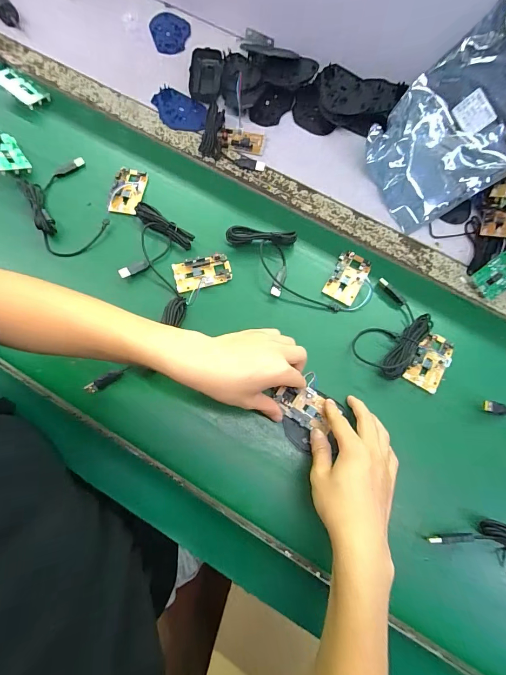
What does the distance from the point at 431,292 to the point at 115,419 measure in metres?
0.467

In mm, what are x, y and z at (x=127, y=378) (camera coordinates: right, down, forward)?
(-162, 52, 430)

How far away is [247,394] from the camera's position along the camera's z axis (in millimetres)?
348

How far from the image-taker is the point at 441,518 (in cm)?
39.7

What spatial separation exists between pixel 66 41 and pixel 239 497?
35.32 inches

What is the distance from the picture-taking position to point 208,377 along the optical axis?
33.2cm

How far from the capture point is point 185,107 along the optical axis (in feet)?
1.875

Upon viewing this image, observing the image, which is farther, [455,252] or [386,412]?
[455,252]

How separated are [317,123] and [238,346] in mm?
459

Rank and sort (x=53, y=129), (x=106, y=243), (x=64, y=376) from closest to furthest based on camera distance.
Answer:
(x=64, y=376)
(x=106, y=243)
(x=53, y=129)

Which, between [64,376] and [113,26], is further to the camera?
[113,26]

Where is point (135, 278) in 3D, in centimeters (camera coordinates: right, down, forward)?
(-16.5, -8.2, 46.9)

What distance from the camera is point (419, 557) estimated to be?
385mm

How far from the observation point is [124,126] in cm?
55.4

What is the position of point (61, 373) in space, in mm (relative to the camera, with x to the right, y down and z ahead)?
(-246, 46, 430)

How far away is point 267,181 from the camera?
0.530 meters

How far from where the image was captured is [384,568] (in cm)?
29.4

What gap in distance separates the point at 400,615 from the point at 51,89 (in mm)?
923

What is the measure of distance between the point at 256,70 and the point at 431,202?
1.238 feet

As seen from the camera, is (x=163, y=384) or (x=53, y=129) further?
(x=53, y=129)

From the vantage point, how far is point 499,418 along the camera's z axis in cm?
43.5

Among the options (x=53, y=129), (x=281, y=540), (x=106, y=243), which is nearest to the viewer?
(x=281, y=540)

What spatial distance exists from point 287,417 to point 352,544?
0.501ft
